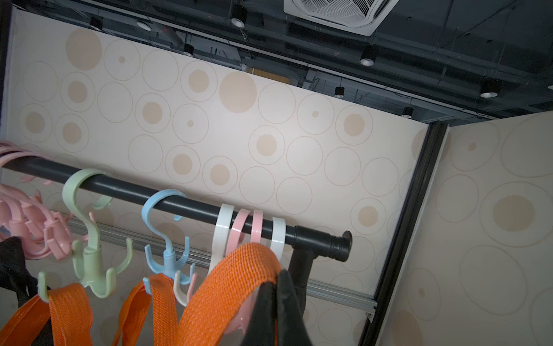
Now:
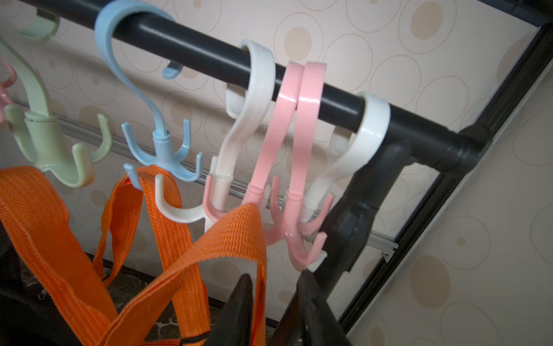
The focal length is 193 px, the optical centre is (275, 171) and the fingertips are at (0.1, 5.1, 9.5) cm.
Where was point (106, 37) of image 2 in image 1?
[148, 212]
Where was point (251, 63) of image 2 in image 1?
[218, 213]
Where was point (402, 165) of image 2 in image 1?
[311, 259]
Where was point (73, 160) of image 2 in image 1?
[105, 278]
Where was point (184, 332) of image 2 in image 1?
out of view
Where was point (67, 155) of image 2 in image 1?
[102, 273]
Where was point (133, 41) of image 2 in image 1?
[160, 208]
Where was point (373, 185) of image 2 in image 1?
[298, 273]
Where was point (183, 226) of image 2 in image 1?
[175, 324]
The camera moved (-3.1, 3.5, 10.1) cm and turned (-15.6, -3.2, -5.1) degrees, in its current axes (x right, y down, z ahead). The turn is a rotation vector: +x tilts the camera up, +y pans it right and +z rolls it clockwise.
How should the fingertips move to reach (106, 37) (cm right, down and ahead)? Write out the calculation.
Match in image 1: (148, 212)
Lens distortion: small, but non-square pixels can throw off triangulation
Estimated depth ~ 9.4 cm
Right of the camera ~ -8.3 cm
Down from the camera ~ -6.1 cm
Offset = (right, down, depth) - fingertips = (-8.3, -6.1, 9.4) - (0.1, 5.1, 9.5) = (-8.4, -11.2, -0.1) cm
Between the fingers? no
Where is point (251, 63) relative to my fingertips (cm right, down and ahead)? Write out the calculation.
Match in image 1: (218, 213)
Lens distortion: small, but non-square pixels can throw off triangulation
Estimated depth ~ 9.8 cm
Right of the camera ~ -1.2 cm
Down from the camera ~ -5.1 cm
Offset = (right, down, depth) - fingertips = (-1.2, -5.1, 9.8) - (0.1, 5.1, 9.5) = (-1.3, -10.2, 0.3) cm
Between the fingers? no
